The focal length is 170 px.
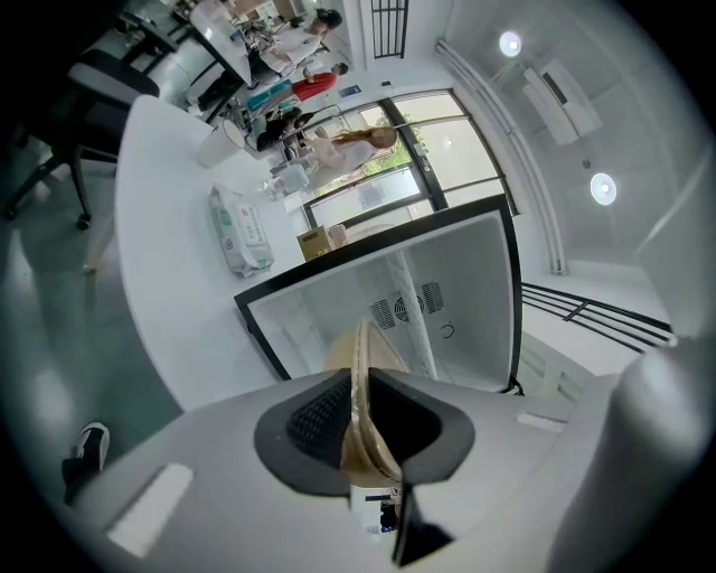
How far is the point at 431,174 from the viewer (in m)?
2.747

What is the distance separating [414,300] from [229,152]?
1.550ft

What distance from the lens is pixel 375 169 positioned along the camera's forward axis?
2958 mm

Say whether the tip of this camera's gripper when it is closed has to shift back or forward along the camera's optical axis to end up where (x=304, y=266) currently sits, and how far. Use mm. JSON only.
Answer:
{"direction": "forward", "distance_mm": 114}

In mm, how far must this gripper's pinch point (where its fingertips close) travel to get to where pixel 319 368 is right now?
303

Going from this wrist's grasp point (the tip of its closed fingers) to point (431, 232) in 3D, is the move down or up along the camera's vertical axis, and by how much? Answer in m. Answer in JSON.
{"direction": "up", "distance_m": 0.124}

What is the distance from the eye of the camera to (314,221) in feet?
10.567

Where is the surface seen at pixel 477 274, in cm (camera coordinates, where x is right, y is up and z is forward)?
(23.4, 2.3, 29.2)

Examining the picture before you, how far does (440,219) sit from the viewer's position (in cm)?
19.9

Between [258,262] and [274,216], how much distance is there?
0.281m

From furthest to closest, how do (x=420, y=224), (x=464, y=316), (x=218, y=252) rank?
1. (x=464, y=316)
2. (x=218, y=252)
3. (x=420, y=224)

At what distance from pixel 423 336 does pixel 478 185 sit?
156.11 inches

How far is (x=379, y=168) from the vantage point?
294.5cm

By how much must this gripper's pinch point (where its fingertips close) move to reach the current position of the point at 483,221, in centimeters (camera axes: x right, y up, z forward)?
(16.9, 14.6, 8.7)

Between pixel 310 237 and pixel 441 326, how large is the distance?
2.231 metres

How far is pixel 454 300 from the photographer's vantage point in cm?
42.8

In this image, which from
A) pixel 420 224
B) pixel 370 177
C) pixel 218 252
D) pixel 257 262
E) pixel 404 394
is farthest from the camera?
pixel 370 177

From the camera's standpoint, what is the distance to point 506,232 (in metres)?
0.197

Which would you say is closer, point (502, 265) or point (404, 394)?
point (404, 394)

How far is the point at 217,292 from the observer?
24.0cm

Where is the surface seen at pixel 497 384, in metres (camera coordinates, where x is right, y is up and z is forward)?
(0.312, -0.219, 0.283)

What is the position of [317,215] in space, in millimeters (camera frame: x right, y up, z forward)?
(-815, 1431, 3192)

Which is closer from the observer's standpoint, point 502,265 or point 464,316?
point 502,265

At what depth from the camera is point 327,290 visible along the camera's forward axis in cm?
44.7

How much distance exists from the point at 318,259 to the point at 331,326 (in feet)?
0.974

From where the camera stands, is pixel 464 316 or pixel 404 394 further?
pixel 464 316

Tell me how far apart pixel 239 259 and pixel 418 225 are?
302 mm
